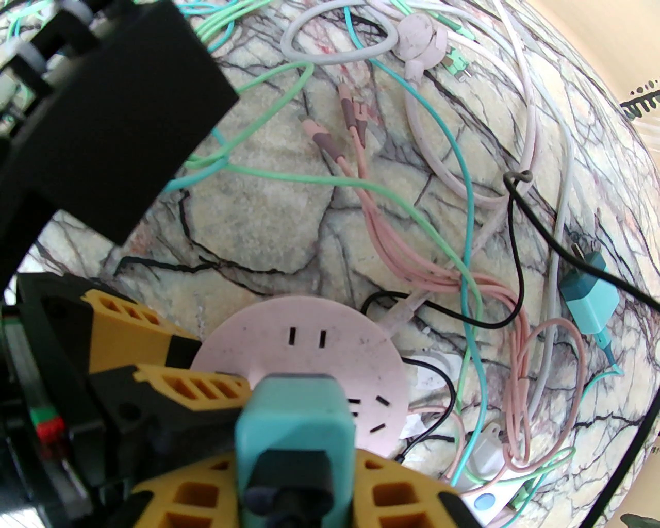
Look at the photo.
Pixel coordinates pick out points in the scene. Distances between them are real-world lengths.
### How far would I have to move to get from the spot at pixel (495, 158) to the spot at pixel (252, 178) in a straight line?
~0.152m

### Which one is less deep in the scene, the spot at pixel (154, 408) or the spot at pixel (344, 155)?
the spot at pixel (154, 408)

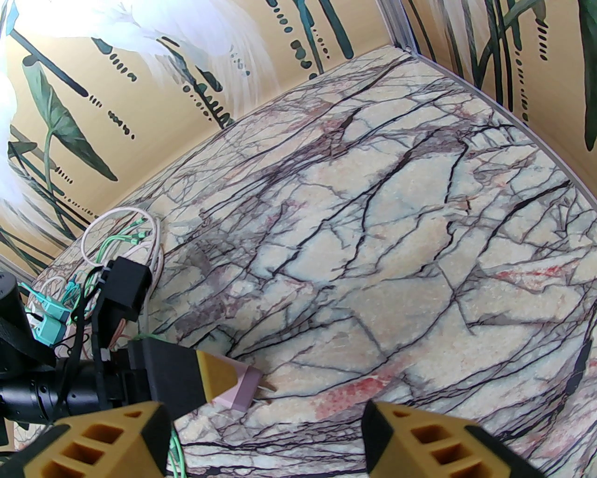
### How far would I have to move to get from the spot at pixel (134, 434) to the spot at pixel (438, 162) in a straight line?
~0.344m

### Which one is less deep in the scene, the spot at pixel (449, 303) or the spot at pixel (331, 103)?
the spot at pixel (449, 303)

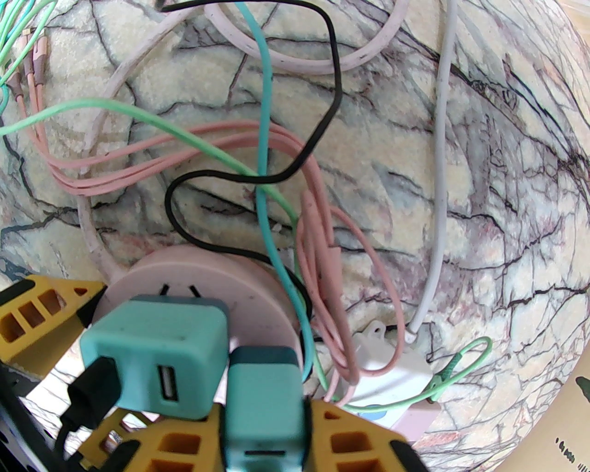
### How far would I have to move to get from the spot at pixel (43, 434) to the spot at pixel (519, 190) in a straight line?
~0.306m

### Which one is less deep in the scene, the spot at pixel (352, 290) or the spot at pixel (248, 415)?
the spot at pixel (248, 415)

